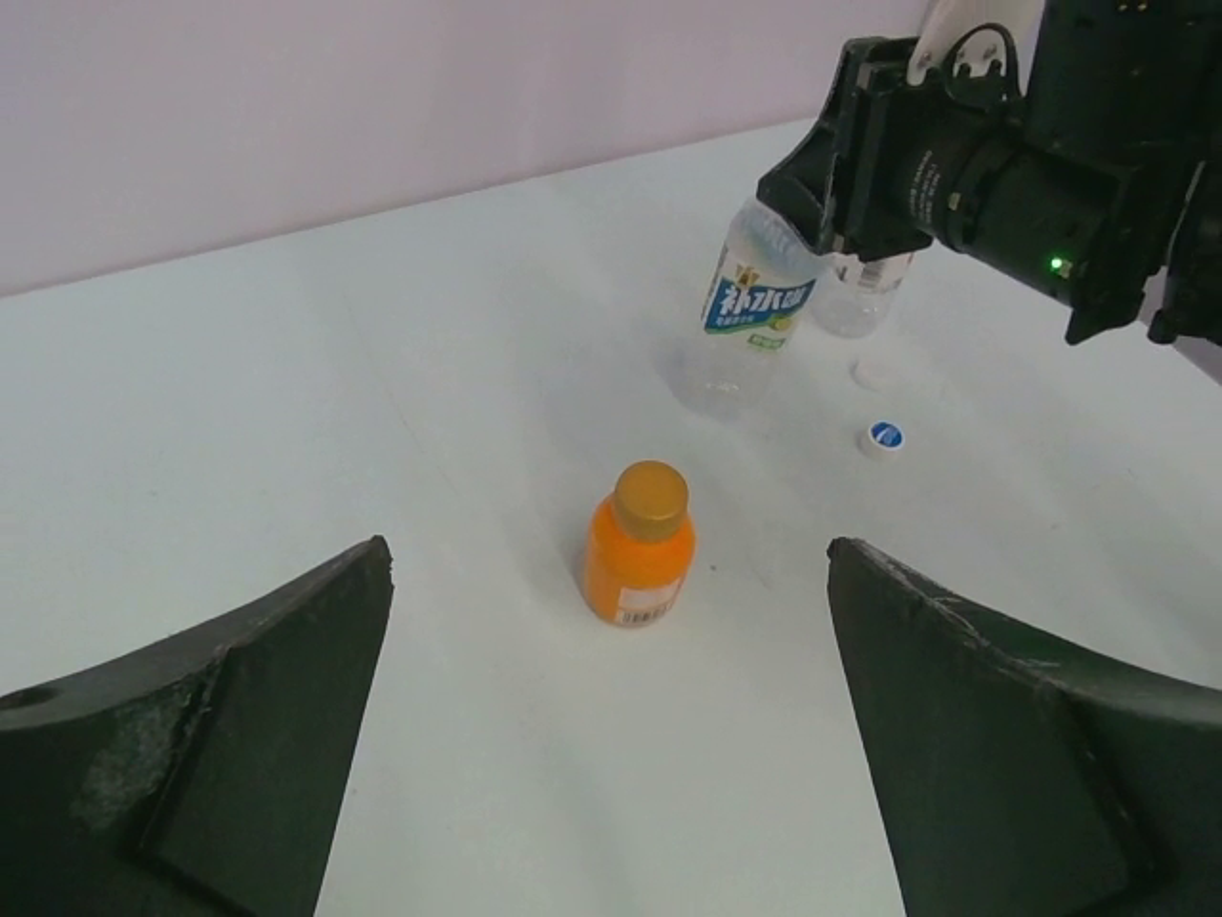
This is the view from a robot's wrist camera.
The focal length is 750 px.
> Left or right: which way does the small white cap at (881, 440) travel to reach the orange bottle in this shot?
left
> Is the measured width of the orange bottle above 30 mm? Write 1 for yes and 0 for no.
1
